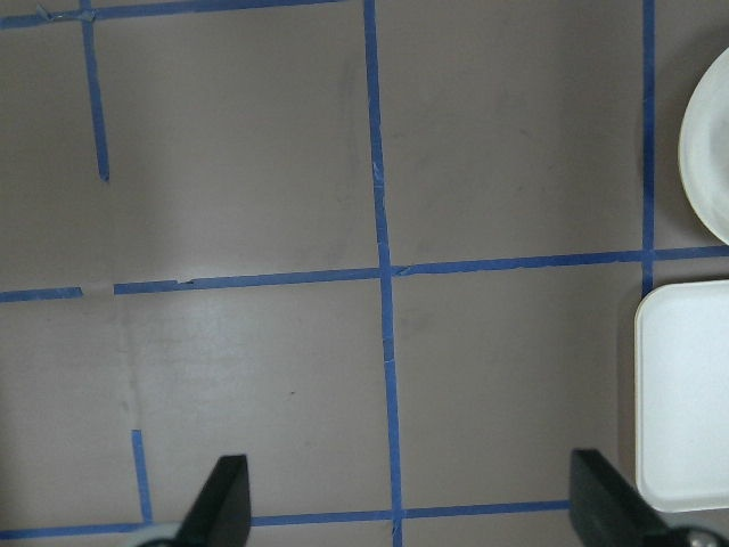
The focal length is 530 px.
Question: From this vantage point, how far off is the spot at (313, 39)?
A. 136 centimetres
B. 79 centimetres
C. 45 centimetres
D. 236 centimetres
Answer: C

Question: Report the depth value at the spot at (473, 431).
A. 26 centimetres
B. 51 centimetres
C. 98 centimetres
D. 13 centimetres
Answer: B

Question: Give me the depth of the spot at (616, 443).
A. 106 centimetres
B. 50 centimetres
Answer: B

